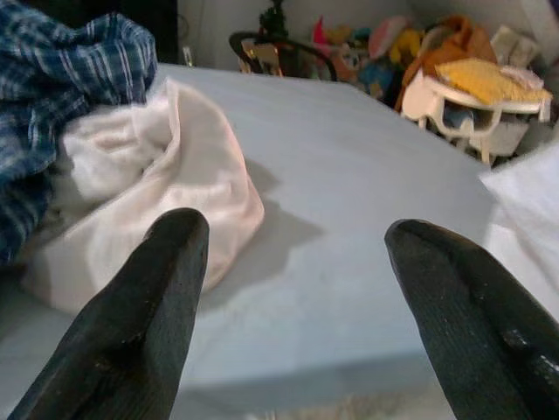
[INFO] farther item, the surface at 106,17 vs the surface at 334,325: The surface at 106,17.
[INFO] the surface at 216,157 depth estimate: 28.3 centimeters.
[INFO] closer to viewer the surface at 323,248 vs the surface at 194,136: The surface at 194,136.
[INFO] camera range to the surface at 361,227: 35.6 centimeters.
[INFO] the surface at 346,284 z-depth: 28.4 centimeters.
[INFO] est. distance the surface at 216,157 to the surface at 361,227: 16.1 centimeters.
